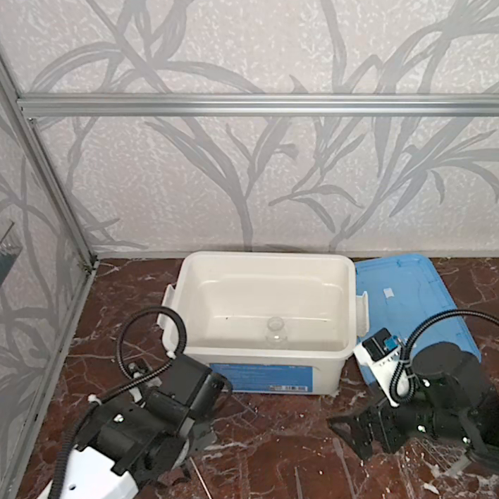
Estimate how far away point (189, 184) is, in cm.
112.7
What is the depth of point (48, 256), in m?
1.123
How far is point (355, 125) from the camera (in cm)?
102.7
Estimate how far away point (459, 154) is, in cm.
107.5
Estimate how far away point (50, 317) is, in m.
1.121
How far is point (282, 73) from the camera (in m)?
0.944
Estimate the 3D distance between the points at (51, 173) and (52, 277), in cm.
22.7
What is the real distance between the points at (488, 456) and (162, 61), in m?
0.831
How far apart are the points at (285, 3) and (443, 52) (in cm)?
28.8
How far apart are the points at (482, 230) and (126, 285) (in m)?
0.840
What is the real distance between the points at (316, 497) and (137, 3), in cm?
87.0
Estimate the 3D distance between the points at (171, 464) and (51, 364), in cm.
69.3
